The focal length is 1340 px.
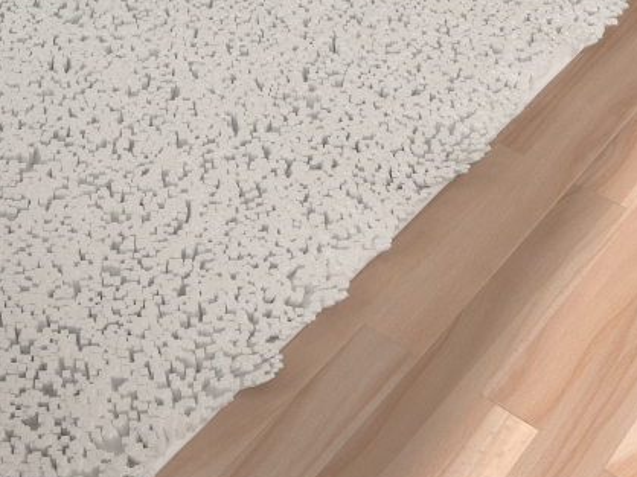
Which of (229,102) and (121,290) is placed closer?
(121,290)

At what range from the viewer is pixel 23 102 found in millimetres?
1925

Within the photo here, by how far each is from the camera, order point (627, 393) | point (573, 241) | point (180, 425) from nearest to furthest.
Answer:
point (180, 425) → point (627, 393) → point (573, 241)

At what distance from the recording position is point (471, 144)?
1.96 m

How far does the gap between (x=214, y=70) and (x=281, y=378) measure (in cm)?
55

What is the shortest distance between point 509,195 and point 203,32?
0.54m

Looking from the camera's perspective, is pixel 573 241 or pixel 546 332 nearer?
pixel 546 332

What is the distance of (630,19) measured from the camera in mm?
2252

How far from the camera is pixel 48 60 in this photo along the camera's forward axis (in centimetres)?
200

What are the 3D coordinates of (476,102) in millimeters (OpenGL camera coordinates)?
(237, 203, -2009)

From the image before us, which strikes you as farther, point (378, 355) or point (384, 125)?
point (384, 125)

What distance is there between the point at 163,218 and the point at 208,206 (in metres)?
0.06

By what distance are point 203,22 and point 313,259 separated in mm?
517

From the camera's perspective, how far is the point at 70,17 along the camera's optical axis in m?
2.07

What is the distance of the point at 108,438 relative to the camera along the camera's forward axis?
5.11 feet

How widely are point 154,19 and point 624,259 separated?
806 millimetres

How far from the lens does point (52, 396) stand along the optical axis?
162 centimetres

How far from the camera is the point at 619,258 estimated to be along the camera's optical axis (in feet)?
6.07

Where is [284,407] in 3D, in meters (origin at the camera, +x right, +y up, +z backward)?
(-0.04, -0.19, -1.64)

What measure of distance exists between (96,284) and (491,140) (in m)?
0.63

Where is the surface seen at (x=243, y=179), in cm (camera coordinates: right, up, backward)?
(-10, 8, -185)

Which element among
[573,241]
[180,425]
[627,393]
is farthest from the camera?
[573,241]

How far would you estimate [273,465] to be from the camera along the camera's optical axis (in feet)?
5.19
